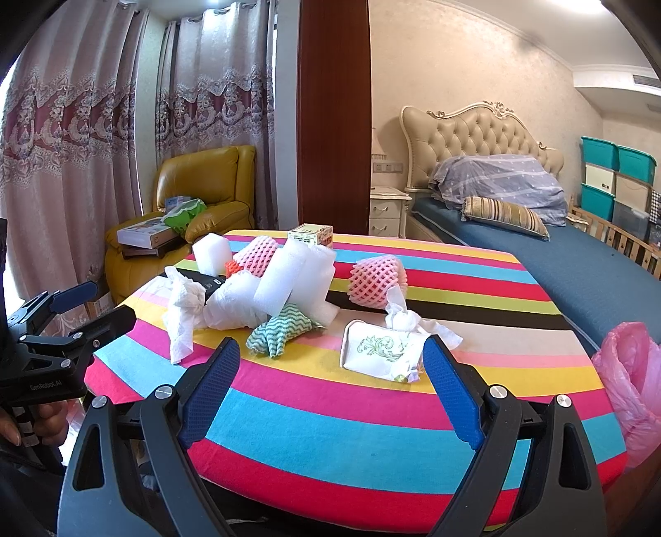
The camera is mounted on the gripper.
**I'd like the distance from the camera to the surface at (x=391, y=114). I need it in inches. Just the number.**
69.5

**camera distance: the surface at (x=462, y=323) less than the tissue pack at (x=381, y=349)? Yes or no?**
No

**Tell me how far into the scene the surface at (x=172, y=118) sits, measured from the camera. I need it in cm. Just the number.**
154.7

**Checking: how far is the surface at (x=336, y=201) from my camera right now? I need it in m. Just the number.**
0.897

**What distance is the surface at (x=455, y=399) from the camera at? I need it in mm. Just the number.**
80

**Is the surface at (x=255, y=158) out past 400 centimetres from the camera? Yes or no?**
No

